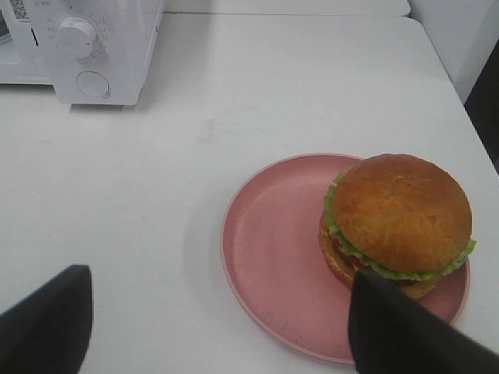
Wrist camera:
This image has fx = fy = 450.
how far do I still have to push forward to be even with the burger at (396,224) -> 17.8cm
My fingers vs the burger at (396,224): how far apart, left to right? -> 12.2cm to the right
